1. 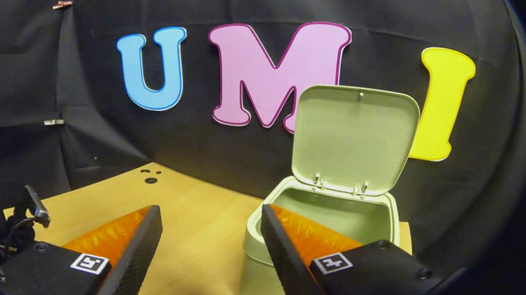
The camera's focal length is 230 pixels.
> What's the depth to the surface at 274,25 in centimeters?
roughly 43.0 cm
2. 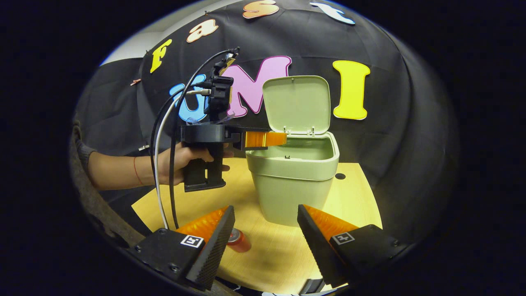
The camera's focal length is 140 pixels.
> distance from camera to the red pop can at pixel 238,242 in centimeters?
roughly 23.7 cm
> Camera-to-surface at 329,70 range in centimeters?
roughly 37.9 cm
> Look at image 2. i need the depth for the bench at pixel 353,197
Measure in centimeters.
roughly 41.3 cm
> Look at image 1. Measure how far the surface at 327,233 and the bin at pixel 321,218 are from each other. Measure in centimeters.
roughly 33.3 cm
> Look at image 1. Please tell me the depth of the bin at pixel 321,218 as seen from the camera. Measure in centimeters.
roughly 42.0 cm
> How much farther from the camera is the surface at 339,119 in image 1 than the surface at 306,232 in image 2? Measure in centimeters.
21.3 cm
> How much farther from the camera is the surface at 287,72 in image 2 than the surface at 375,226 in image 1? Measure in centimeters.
9.8 cm
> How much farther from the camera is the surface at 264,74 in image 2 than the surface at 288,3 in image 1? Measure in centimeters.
6.6 cm
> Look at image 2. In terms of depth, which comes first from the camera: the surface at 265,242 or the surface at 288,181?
the surface at 288,181
